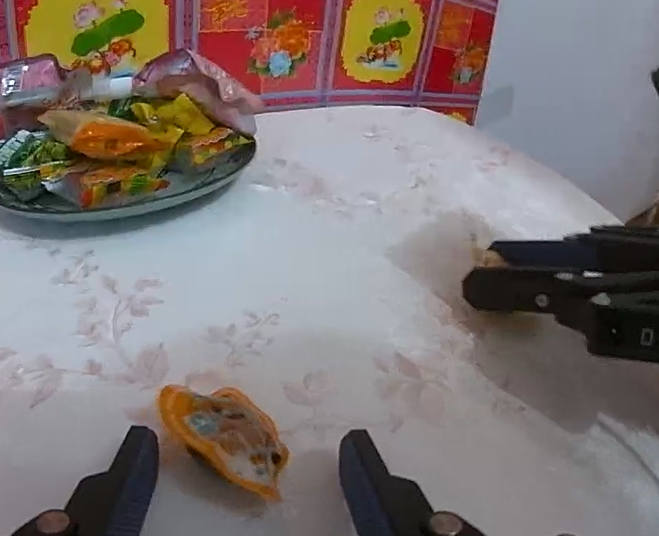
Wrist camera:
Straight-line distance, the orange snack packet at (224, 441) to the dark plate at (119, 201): 14.8 centimeters.
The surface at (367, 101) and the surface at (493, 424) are 40.6 centimeters apart.
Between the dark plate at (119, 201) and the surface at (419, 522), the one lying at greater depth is the dark plate at (119, 201).
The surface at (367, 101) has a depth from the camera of 47.3 centimeters.
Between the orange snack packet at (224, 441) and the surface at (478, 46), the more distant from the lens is the surface at (478, 46).
